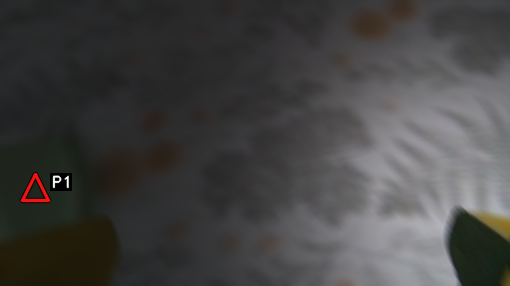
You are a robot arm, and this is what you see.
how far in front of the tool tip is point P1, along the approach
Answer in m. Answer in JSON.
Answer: {"value_m": 0.172}
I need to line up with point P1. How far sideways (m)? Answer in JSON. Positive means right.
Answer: {"right_m": -0.220}
